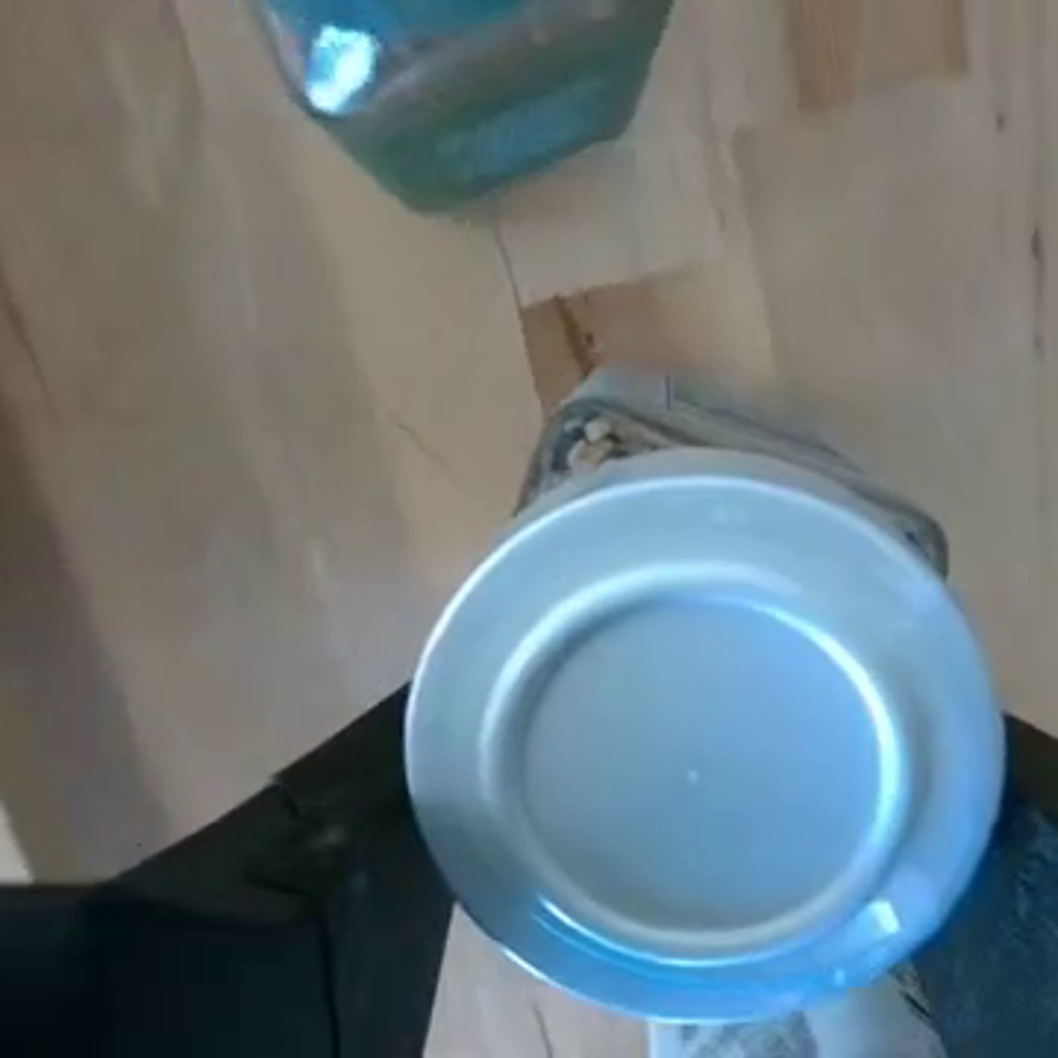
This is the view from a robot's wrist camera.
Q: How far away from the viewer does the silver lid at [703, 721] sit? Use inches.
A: 2.8 inches.
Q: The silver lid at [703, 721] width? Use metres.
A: 0.045 metres.
